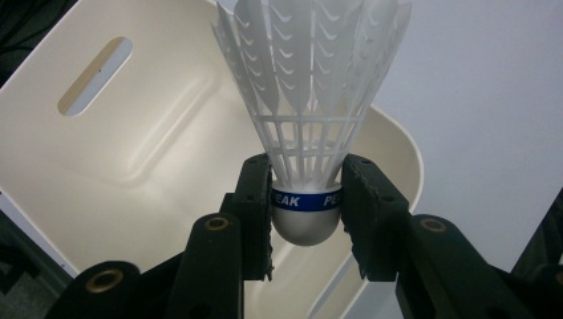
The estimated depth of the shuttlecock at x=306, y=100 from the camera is 3 in.
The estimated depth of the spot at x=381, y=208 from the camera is 3 in.
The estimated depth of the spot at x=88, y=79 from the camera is 14 in.
